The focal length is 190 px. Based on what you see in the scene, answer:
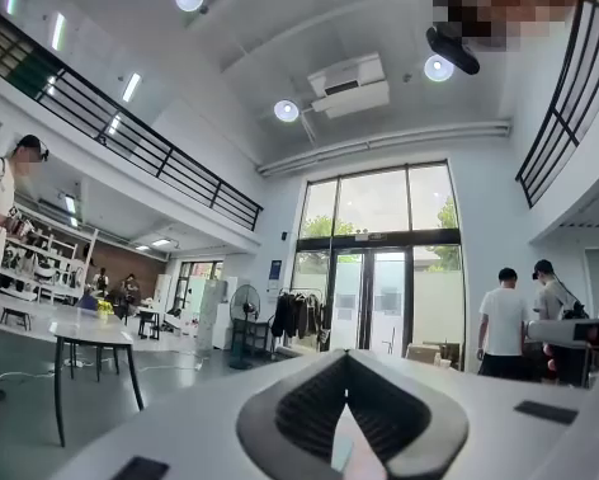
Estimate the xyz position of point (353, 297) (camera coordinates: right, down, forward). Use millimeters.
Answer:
(1043, 1150, 3557)

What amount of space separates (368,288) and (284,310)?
171.4 cm

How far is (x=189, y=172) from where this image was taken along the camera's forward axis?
389.5cm

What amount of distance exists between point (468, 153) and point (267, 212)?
5115mm

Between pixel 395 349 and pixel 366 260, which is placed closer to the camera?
pixel 395 349

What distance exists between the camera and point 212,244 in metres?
5.360

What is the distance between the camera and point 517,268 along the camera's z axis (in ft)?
5.991

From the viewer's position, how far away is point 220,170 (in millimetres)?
4544

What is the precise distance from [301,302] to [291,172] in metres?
3.660

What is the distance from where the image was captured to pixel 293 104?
3.656m

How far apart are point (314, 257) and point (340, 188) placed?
185.6 cm

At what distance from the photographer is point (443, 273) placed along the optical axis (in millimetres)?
2762

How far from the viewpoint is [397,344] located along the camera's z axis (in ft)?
9.098

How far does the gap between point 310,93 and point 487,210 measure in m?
4.731

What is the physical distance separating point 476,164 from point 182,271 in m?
9.913

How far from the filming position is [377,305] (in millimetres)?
3247

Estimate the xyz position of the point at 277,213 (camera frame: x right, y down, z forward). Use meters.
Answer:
(-0.584, -0.677, 5.060)

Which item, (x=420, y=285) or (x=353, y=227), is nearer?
(x=420, y=285)

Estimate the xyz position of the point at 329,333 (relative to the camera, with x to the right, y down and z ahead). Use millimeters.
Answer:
(550, 1888, 3563)

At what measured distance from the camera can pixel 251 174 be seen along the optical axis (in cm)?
537.7
